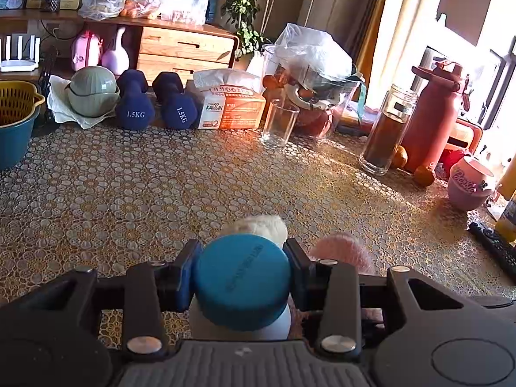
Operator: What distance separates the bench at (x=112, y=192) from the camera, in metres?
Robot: About 0.379 metres.
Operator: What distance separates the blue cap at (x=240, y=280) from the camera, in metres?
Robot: About 0.115 metres.
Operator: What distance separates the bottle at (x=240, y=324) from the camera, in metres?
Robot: About 0.110 metres.
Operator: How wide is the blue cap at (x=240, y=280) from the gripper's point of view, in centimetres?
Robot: About 3.5 centimetres.
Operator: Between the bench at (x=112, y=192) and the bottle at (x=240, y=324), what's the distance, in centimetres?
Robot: About 31.3 centimetres.
